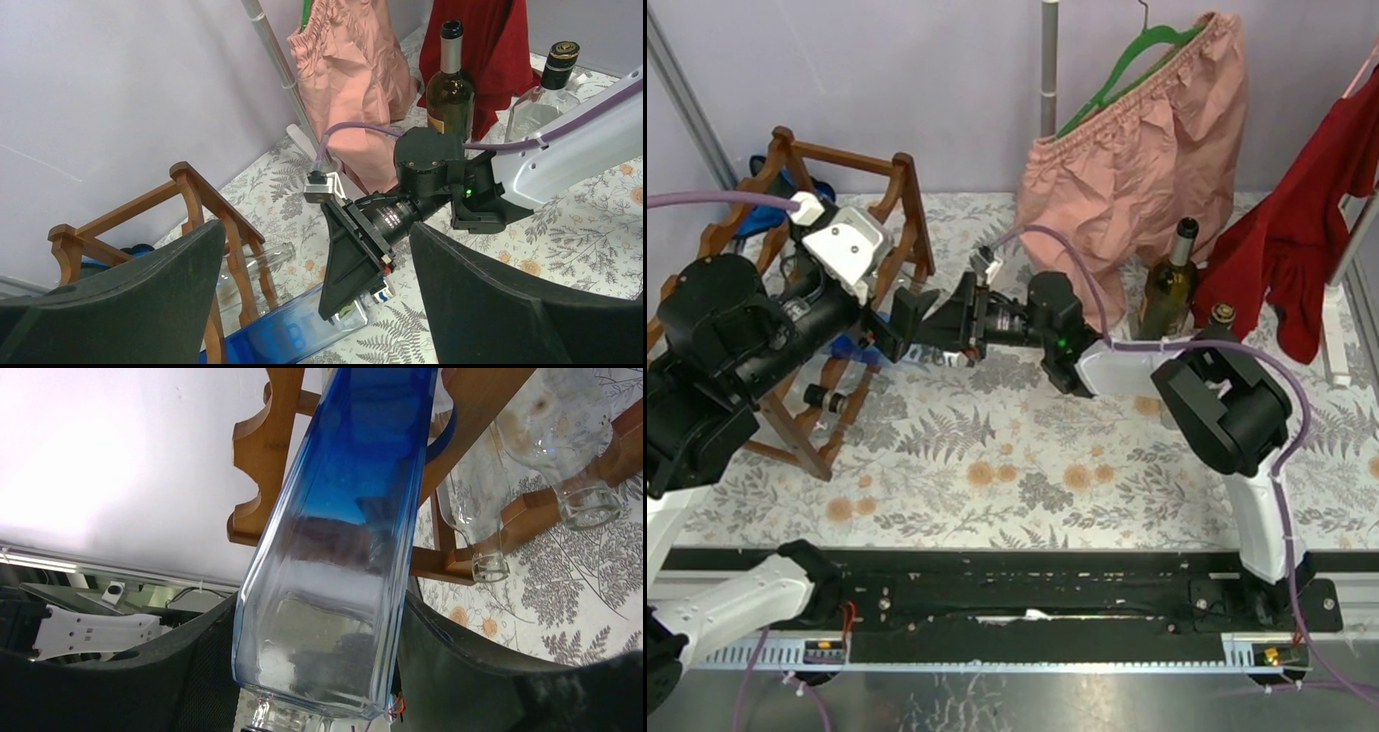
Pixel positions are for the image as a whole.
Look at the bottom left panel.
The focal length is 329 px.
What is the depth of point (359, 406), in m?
0.164
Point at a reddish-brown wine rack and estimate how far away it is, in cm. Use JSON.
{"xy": [264, 466], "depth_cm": 23.4}
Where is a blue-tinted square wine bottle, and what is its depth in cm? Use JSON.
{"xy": [356, 481], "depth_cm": 14.1}
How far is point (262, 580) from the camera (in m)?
0.119
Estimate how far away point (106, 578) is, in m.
0.786
